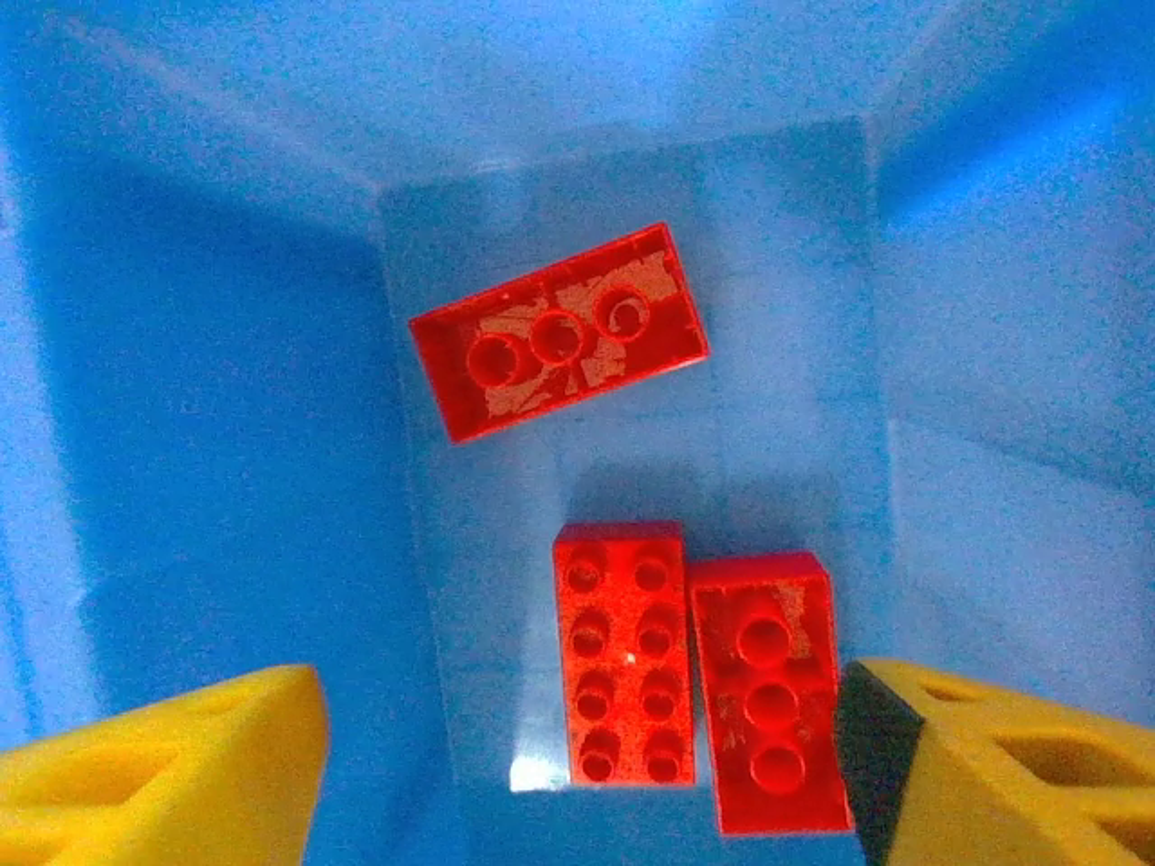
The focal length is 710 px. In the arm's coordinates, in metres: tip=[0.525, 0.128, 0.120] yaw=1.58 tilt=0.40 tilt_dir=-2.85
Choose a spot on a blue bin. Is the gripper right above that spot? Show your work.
Blue bin: pixel (163, 359)
Going straight down, the gripper lands at: (617, 557)
Error right in the image: about -0.069 m
Error up in the image: about 0.047 m
Image right, in the arm's axes = (cos(yaw), sin(yaw)) = (cos(1.58), sin(1.58)) = (-0.009, 1.000)
Image up, in the arm's axes = (-sin(yaw), cos(yaw)) = (-1.000, -0.009)
Move = error right * image right + error up * image up = -0.069 * (-0.009, 1.000) + 0.047 * (-1.000, -0.009) = (-0.046, -0.069) m
New position = tip + move = (0.525, 0.128) + (-0.046, -0.069) = (0.479, 0.059) m
Distance to move = sqrt((-0.046)^2 + (-0.069)^2) = 0.083 m
Lined up (within 0.02 m)? 0.083 >= 0.02, so no
